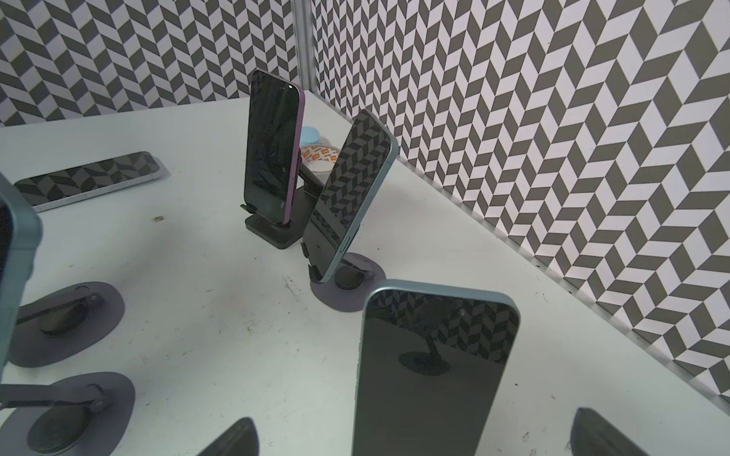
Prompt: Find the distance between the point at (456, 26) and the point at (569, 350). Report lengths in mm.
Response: Around 412 millimetres, point to point.

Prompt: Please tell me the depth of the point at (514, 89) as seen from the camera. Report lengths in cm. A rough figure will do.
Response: Somewhere near 38 centimetres.

